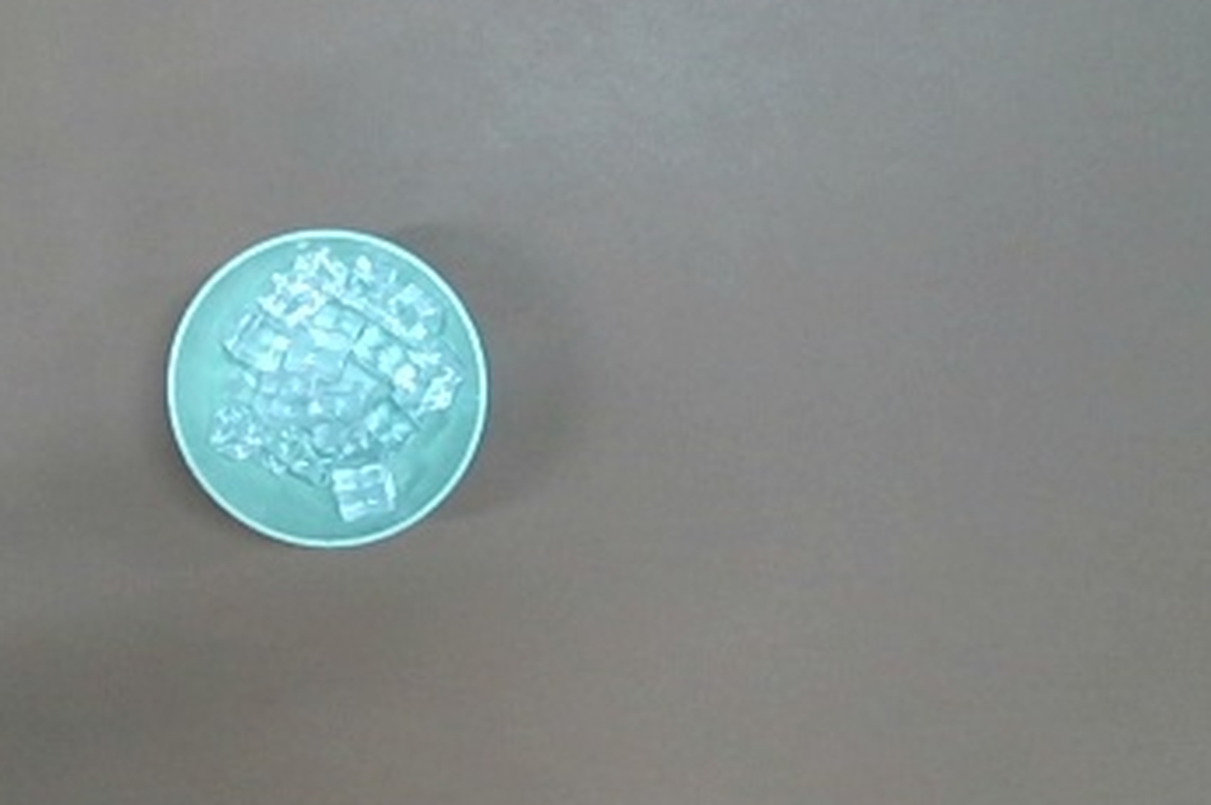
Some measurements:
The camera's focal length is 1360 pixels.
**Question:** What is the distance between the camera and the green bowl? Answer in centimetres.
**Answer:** 58.1 cm

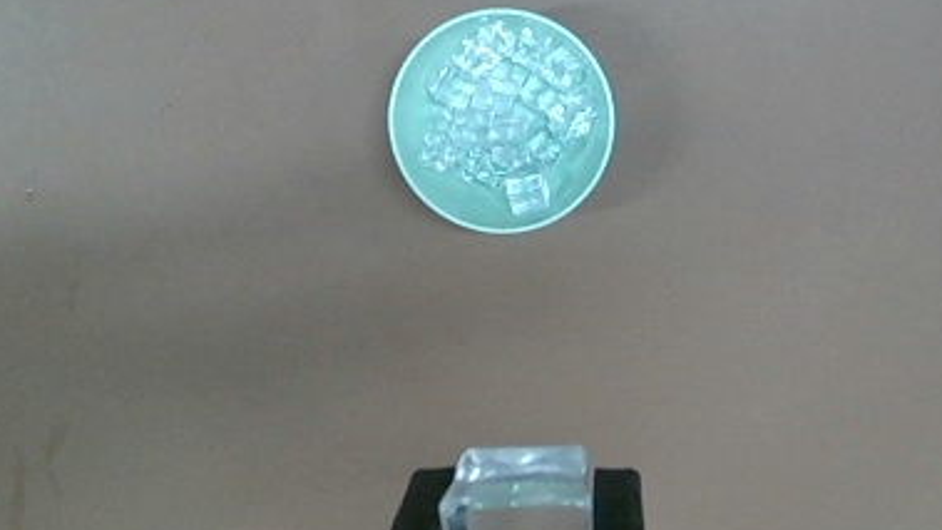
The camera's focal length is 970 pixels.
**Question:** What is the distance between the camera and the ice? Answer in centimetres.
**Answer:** 58.9 cm

